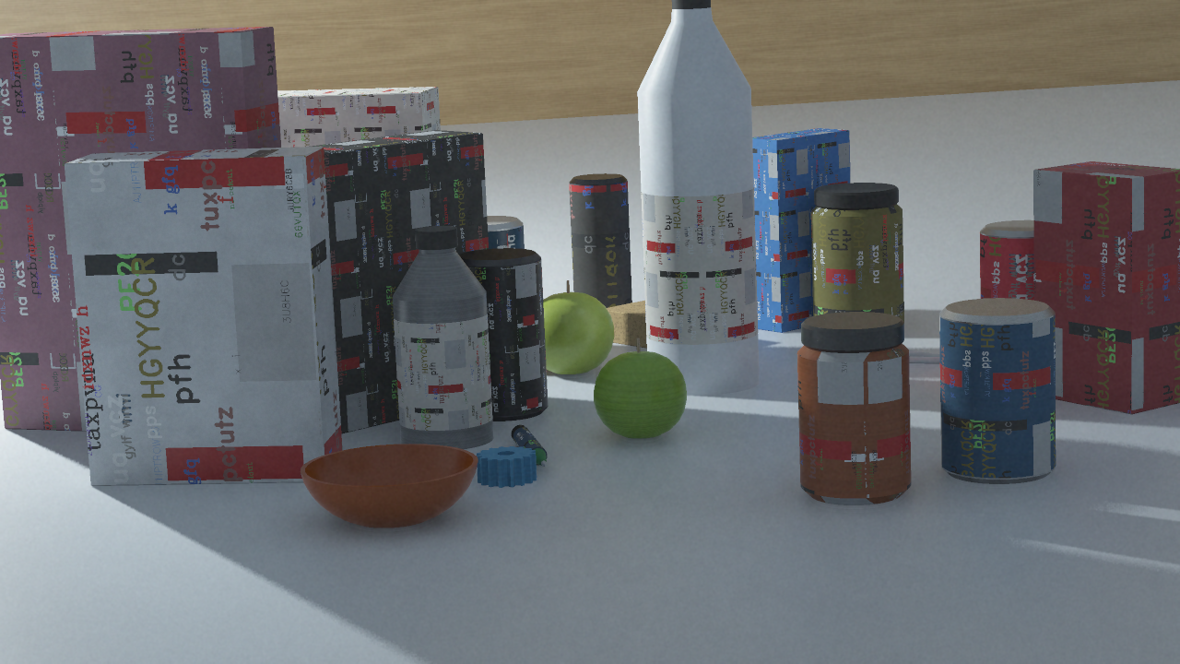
Question: How far does the can near (x=997, y=390) lie from the point of view of this shot?
Answer: 4.8 feet.

Question: Say the depth of the bowl near (x=390, y=471).
Answer: 5.0 feet.

Question: How much distance separates the camera from the spot at (x=160, y=453)?
Answer: 5.2 feet.

Question: Give an estimate of the distance between the spot at (x=625, y=302) and the can near (x=997, y=390).
Answer: 2.2 feet.

Question: I'm trying to tell which is farther from the camera, the jar near (x=854, y=409) or the spot at (x=395, y=422).
Answer: The spot at (x=395, y=422).

Question: Which one's further back, the spot at (x=31, y=279) or the spot at (x=625, y=302)?
Answer: The spot at (x=625, y=302).

Question: Calculate the distance from the bowl near (x=390, y=471) to the jar near (x=854, y=409).
Answer: 1.0 feet.

